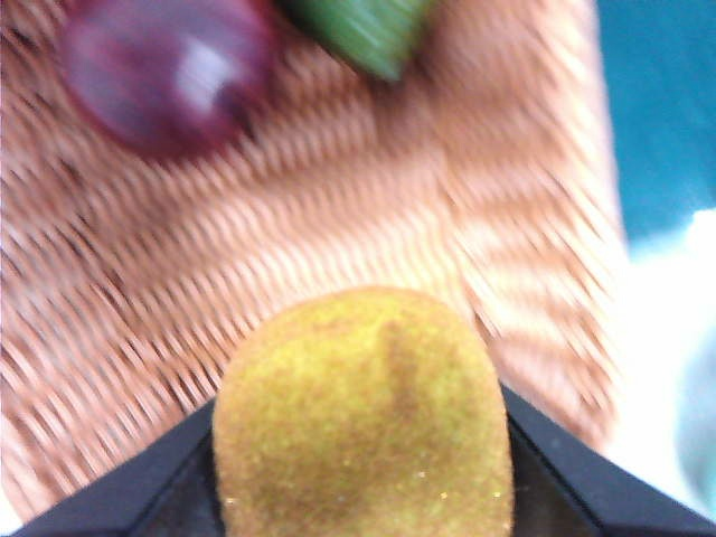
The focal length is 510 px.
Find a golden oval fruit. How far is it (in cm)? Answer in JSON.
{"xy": [365, 414], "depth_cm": 8.2}
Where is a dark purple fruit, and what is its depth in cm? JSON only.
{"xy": [167, 72], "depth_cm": 12.4}
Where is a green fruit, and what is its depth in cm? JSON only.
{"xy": [358, 34], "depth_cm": 14.2}
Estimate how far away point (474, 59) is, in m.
0.156
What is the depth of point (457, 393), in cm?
8.5
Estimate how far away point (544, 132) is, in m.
0.143
